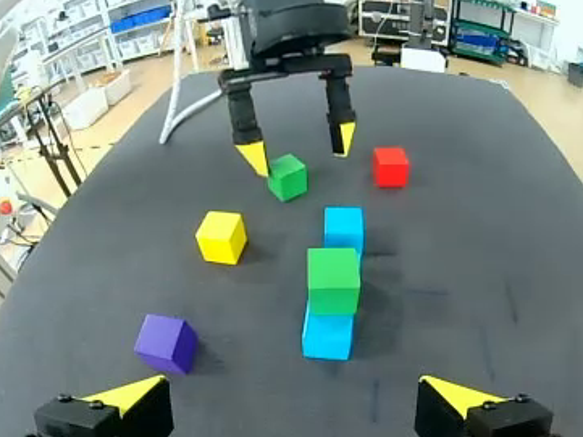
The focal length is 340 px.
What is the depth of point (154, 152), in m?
0.413
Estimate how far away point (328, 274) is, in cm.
19.4
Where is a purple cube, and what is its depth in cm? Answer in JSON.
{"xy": [168, 342], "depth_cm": 20.2}
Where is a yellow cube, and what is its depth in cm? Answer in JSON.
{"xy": [222, 237], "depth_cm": 26.0}
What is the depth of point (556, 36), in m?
2.746
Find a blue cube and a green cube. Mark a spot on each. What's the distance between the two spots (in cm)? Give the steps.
Blue cube: at (325, 331), depth ≈ 20.8 cm
Green cube: at (333, 266), depth ≈ 19.7 cm
Difference across the image ≈ 4.0 cm
Depth difference = 20.8 − 19.7 = 1.1 cm
Total distance = √(difference across the image² + depth difference²) = √(4.0² + 1.1²) = 4.1 cm
